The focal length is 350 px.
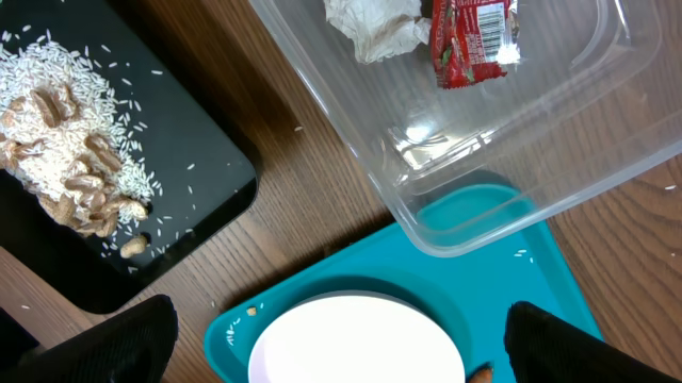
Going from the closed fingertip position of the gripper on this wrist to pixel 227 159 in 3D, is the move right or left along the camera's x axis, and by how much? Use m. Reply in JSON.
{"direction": "left", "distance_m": 0.084}

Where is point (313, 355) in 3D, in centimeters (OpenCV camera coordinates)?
(-2.6, 14.9, 31.3)

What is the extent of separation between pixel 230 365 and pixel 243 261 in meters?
0.11

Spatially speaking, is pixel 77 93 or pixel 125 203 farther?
pixel 125 203

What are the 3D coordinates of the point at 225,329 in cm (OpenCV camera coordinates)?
(-10.5, 12.3, 31.0)

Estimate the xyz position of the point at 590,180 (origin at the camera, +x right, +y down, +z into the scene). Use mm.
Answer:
(108, -5, 149)

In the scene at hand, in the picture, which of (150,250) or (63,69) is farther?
(150,250)

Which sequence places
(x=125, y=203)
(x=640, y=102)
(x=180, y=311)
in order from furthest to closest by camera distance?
(x=180, y=311)
(x=125, y=203)
(x=640, y=102)

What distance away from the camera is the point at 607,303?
0.29 meters

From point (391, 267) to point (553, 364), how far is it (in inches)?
8.21

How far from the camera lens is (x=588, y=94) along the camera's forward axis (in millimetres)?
231

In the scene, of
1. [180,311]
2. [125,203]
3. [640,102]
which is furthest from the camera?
[180,311]

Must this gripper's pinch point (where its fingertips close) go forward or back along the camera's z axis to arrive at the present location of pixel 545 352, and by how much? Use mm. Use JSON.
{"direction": "back", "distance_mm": 18}

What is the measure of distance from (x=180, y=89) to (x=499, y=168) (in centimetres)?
23.4

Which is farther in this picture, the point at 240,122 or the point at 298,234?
the point at 298,234

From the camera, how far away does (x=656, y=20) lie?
21.6cm

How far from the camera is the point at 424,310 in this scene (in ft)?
0.97

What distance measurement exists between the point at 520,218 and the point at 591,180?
0.110ft

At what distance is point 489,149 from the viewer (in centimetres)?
24.6

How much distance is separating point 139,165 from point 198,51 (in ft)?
0.32

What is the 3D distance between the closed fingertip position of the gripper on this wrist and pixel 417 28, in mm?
164

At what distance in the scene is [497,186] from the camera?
0.814ft

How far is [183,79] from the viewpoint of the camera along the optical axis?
242 millimetres

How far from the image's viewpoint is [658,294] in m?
0.28

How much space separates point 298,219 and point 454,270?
5.22 inches

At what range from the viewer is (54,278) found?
0.849ft

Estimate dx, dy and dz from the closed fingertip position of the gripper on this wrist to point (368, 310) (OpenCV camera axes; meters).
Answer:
(0.023, 0.065, 0.195)
